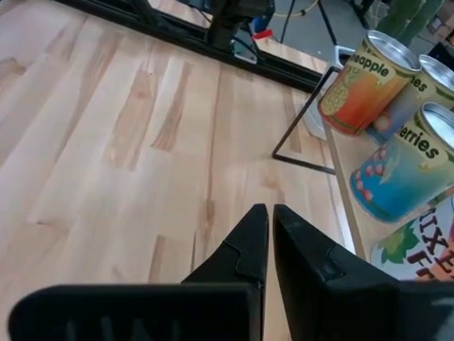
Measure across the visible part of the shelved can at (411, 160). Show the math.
Real span ≈ 5.7 cm
Edges: (391, 139), (440, 191)
Span in the image = √((440 - 391)² + (191 - 139)²) = 71 px
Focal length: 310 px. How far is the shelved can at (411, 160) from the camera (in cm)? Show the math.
Distance from the camera = focal length × real span / span in the image = 310 × 5.7 / 71 = 24.9 cm
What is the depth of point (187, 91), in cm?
53.9
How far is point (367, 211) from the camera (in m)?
0.297
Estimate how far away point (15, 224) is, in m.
0.304
